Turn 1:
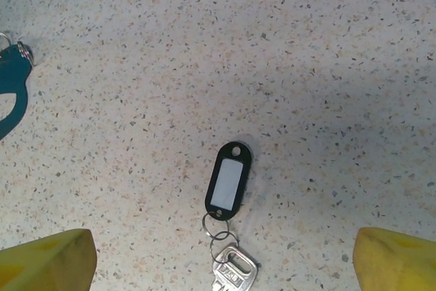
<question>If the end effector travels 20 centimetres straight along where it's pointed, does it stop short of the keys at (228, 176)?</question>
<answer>nope</answer>
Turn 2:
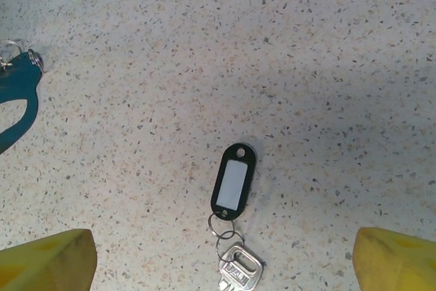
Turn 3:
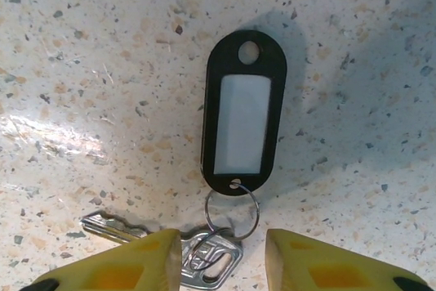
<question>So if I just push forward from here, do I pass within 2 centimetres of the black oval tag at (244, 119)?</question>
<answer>nope</answer>
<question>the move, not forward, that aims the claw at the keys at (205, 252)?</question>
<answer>0.6 centimetres left, 1.5 centimetres down</answer>
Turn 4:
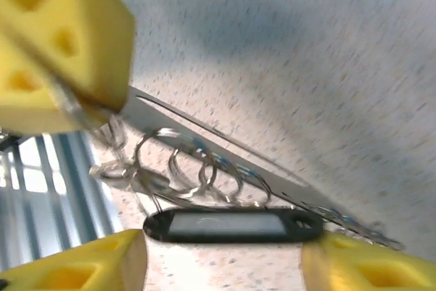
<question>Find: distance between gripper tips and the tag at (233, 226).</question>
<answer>1.9 centimetres</answer>
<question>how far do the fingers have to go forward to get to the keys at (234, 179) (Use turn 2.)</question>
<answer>9.8 centimetres</answer>
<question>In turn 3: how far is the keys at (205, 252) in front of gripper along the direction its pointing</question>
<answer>1.1 centimetres</answer>
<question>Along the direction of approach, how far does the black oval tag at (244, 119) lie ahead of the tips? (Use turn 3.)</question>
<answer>1.7 centimetres</answer>
